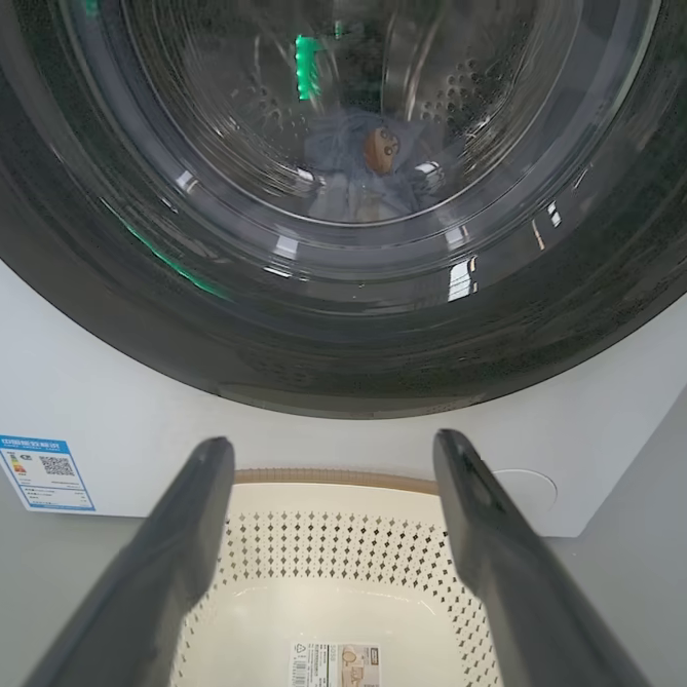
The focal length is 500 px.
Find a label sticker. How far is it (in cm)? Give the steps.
Location: (333, 669)
Endpoints: (290, 675), (380, 675)
Span in pixels = 380 - 290 = 90 px
Real span ≈ 7.6 cm
Depth = focal length · real span / span in pixels = 500 · 7.6 / 90 = 42.2 cm
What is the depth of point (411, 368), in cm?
33.6
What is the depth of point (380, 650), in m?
0.436
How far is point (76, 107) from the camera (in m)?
0.260
